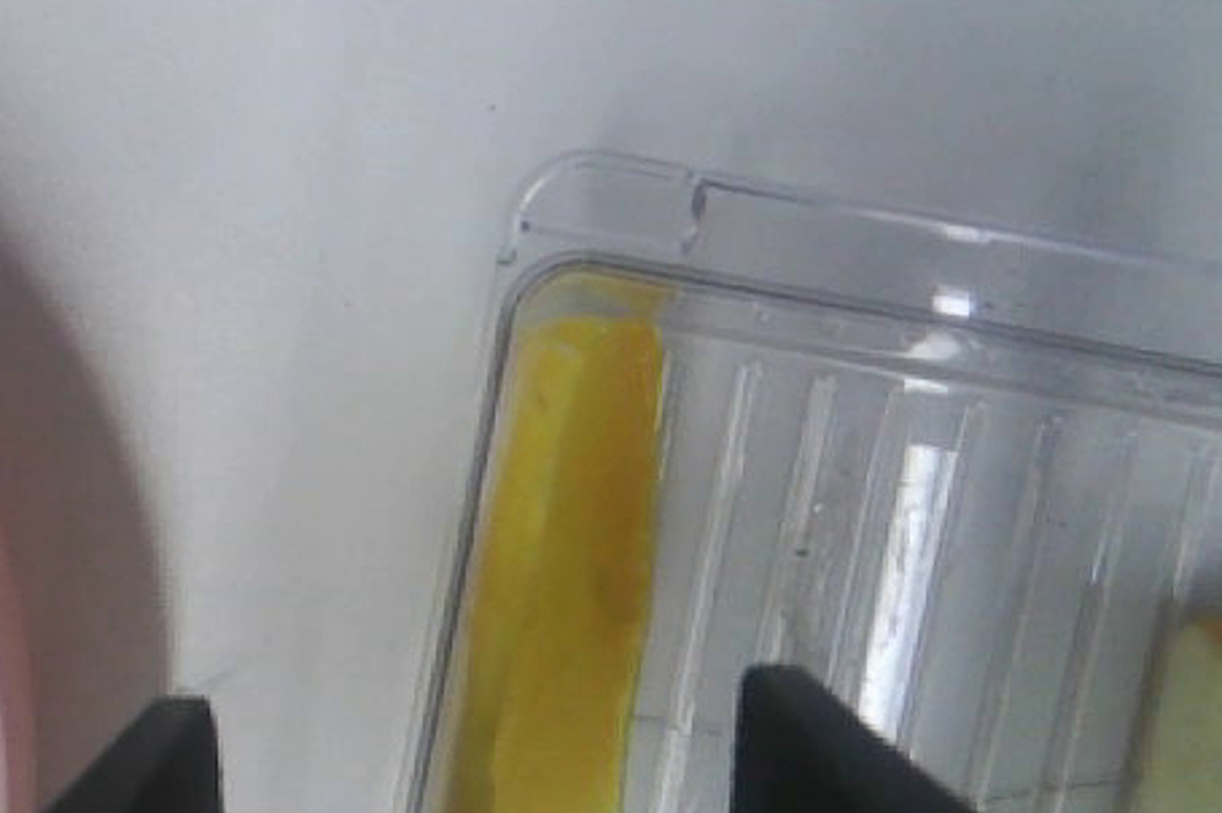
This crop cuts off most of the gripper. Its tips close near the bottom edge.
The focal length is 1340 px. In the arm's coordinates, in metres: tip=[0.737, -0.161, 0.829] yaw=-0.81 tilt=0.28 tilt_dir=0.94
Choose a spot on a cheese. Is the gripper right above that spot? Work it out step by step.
Cheese: pixel (558, 615)
Going straight down, the gripper lands at: (460, 713)
Error right in the picture ~ 0.012 m
Error up in the picture ~ 0.002 m
Picture right, in the arm's axes = (cos(yaw), sin(yaw)) = (cos(-0.81), sin(-0.81)) = (0.689, -0.724)
Picture up, in the arm's axes = (-sin(yaw), cos(yaw)) = (0.724, 0.689)
Move = error right * picture right + error up * picture up = 0.012 * (0.689, -0.724) + 0.002 * (0.724, 0.689) = (0.010, -0.007) m
Target = tip + move = (0.737, -0.161) + (0.010, -0.007) = (0.747, -0.168) m
Length of the move = sqrt(0.010**2 + (-0.007)**2) = 0.012 m
Lined up (within 0.02 m)? 0.012 < 0.02, so yes
